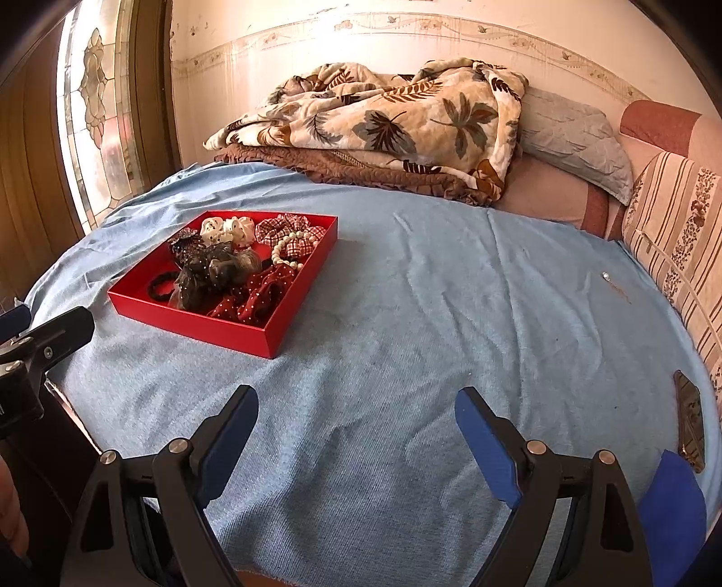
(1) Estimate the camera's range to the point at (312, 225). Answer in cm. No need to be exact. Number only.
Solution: 39
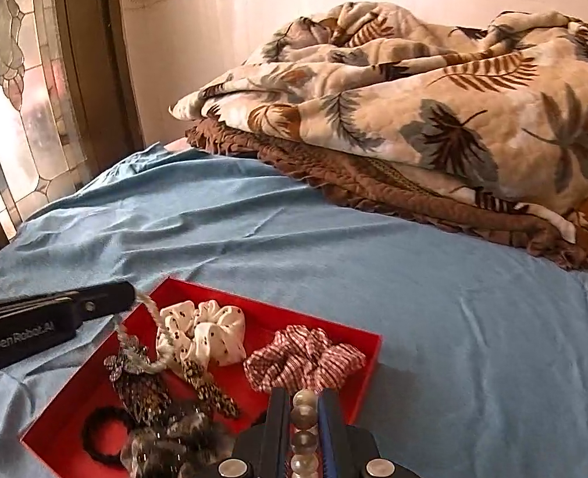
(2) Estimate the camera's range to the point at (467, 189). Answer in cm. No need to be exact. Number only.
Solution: 48
